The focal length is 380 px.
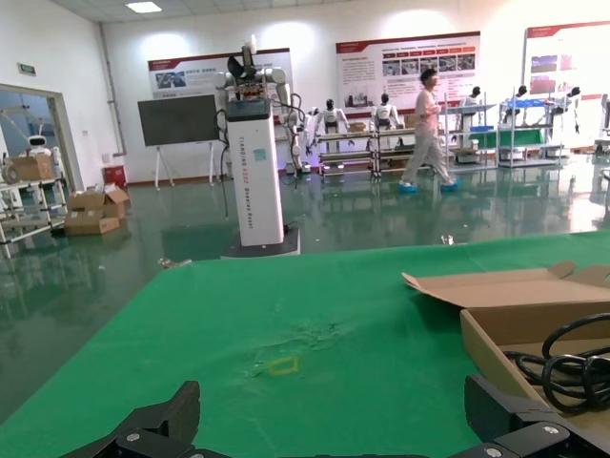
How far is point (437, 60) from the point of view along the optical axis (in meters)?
6.273

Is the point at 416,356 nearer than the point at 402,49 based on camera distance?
Yes

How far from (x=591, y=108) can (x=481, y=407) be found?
7.898 metres

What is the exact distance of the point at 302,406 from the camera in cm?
42.5

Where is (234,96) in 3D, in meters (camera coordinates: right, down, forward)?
(-0.479, -0.924, 2.649)

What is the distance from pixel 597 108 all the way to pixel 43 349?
7.998 metres

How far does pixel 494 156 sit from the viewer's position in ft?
19.125

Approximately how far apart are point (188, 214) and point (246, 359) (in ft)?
14.506

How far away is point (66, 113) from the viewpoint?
575.8cm

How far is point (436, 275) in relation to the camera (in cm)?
73.8

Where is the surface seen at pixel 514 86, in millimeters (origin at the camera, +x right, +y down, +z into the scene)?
(3550, -2358, 6206)

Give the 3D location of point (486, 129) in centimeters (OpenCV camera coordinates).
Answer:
(280.6, -149.0, 566.0)

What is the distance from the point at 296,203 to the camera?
4.727 m

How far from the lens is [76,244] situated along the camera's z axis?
3993 millimetres

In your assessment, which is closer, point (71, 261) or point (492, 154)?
point (71, 261)

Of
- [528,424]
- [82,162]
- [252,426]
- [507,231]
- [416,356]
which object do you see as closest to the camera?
[528,424]

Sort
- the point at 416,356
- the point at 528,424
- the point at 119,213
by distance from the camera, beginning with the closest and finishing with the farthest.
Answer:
the point at 528,424, the point at 416,356, the point at 119,213

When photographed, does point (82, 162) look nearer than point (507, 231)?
No

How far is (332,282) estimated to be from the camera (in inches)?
28.79

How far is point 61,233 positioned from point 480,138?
594.8 cm

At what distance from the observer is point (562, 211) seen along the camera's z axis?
3.614m

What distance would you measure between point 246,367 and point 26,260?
160.30 inches

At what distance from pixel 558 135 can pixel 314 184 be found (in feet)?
13.078
